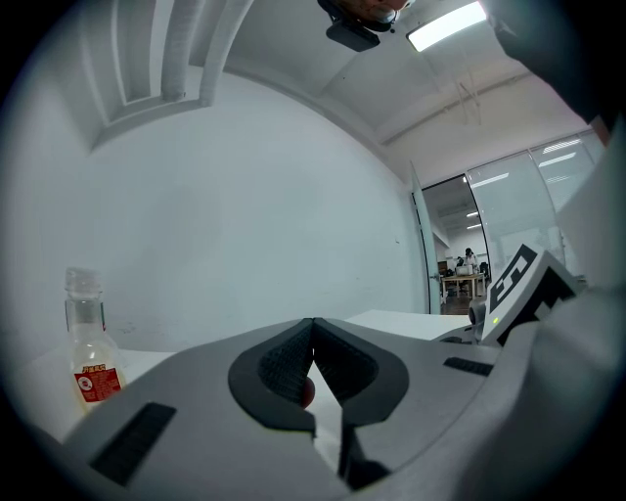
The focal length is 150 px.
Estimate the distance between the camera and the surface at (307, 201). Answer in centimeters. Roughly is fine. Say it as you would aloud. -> eighty-two centimetres
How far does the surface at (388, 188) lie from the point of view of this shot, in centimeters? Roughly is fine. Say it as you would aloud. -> one hundred sixty-two centimetres
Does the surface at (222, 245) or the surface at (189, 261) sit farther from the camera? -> the surface at (222, 245)
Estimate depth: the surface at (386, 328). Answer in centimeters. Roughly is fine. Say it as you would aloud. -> fifty-two centimetres
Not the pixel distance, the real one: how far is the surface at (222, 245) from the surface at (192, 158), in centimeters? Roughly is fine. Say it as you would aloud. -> forty-three centimetres
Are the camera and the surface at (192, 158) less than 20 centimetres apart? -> no
